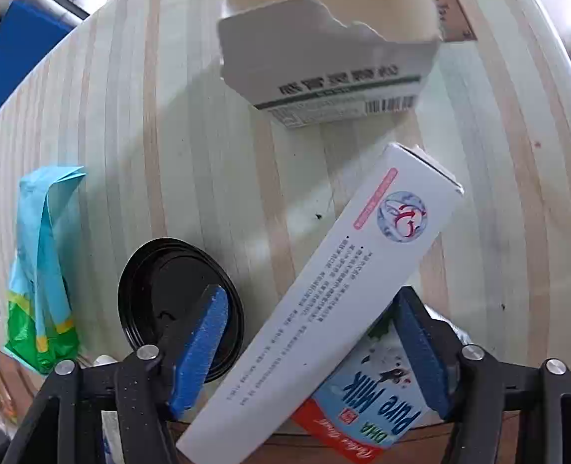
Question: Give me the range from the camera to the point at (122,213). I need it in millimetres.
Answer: 196 mm.

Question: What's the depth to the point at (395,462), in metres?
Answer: 0.150 m.

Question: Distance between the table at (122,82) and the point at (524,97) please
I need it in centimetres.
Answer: 27.5 cm.

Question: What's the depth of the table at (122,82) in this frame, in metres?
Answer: 0.194 m.

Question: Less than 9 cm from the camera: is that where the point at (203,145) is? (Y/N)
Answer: N.

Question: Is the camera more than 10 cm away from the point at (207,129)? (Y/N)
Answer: Y.

